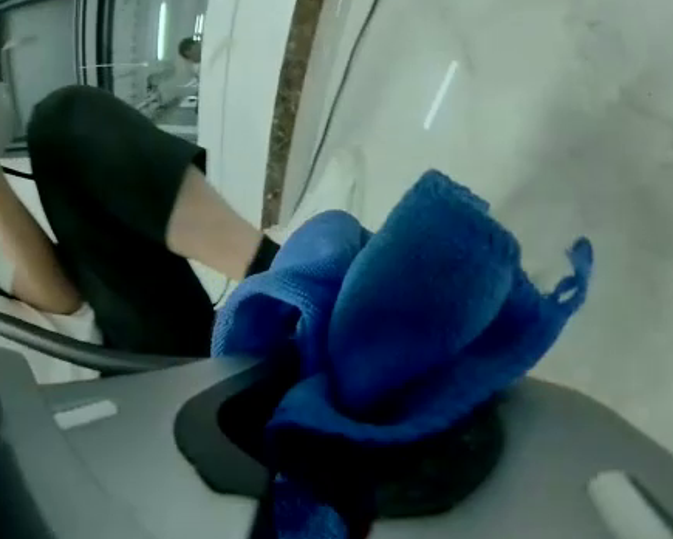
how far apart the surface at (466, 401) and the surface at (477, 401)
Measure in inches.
0.2 in.
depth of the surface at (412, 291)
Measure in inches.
3.2 in.
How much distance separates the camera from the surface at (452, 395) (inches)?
3.4 in.
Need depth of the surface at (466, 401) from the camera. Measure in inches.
3.3 in.
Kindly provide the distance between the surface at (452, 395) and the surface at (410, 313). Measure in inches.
1.6 in.
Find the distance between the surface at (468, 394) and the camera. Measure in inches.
3.3 in.
